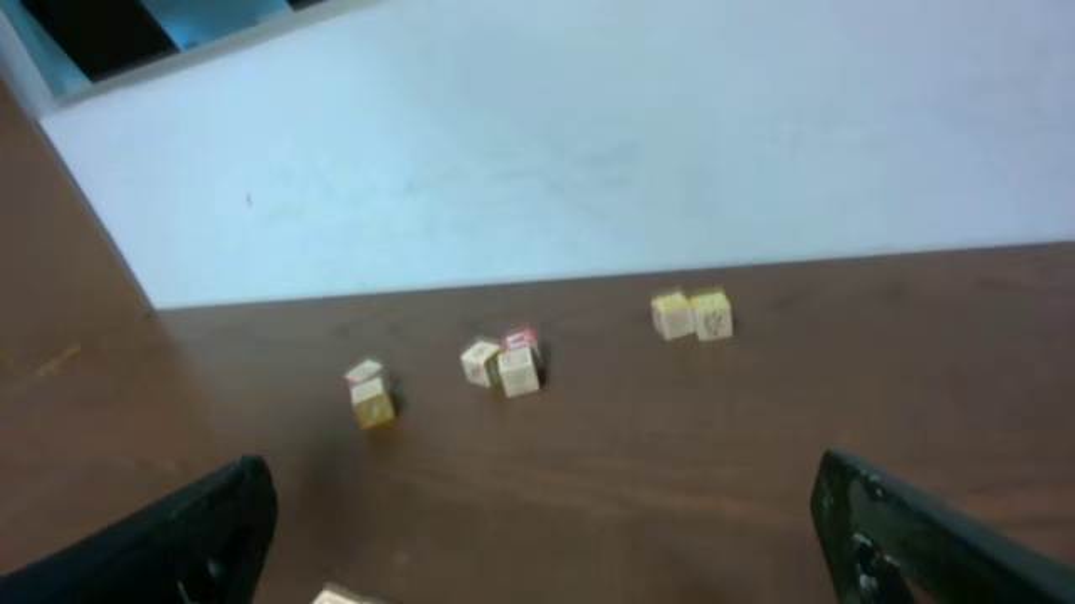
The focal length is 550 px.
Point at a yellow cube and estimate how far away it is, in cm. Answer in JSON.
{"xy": [711, 304], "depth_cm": 48.7}
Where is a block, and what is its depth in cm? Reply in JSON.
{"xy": [674, 312], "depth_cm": 49.6}
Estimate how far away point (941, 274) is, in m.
0.49
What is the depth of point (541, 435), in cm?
43.1
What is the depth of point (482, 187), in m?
0.65
